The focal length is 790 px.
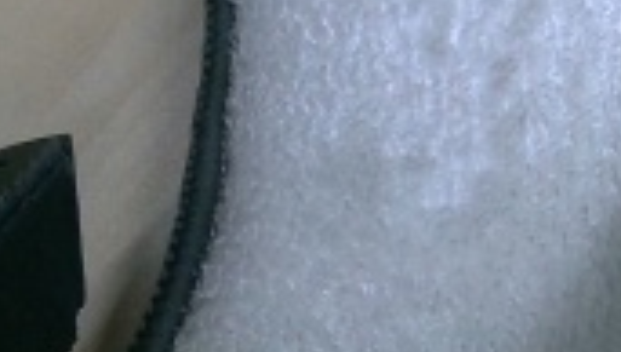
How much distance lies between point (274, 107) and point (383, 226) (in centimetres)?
2.4

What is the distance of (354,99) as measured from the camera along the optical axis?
0.114 m

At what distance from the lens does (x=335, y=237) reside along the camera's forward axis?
10.9 centimetres

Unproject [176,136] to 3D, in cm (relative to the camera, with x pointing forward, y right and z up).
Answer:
(12.2, -2.1, 0.6)

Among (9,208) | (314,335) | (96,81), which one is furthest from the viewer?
(96,81)

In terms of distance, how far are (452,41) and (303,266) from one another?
40 millimetres

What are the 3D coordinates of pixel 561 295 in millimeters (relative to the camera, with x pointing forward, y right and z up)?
(108, 34, -16)

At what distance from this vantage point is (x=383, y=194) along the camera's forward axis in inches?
4.35

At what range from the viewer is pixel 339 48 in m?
0.117

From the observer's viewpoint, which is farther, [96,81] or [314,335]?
[96,81]

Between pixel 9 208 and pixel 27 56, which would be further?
pixel 27 56

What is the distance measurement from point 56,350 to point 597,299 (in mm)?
70

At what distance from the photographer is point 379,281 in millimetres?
107

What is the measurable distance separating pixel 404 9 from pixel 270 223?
0.126 feet

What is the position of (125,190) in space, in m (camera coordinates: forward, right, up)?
(0.119, -0.028, -0.002)

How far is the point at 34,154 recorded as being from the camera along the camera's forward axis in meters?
0.086

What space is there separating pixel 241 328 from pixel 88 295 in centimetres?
2.5

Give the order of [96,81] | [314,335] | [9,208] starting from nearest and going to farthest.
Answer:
[9,208] → [314,335] → [96,81]

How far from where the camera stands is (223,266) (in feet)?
0.352

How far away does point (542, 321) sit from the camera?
10.7cm

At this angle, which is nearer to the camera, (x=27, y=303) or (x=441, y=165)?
(x=27, y=303)

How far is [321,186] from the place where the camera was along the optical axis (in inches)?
4.36

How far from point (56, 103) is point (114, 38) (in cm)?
1.4
